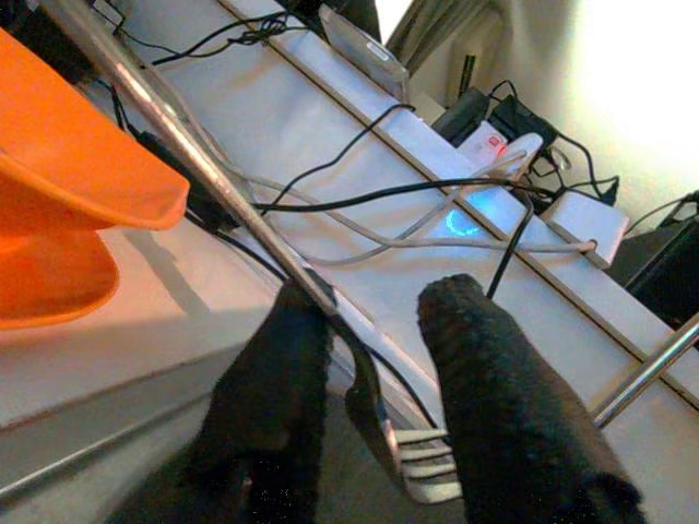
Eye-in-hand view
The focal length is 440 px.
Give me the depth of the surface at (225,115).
0.536 metres
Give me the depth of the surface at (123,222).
0.151 metres
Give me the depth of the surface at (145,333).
0.235 metres
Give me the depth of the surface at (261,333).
0.079 metres
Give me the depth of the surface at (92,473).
0.142 metres
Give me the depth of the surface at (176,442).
0.184 metres
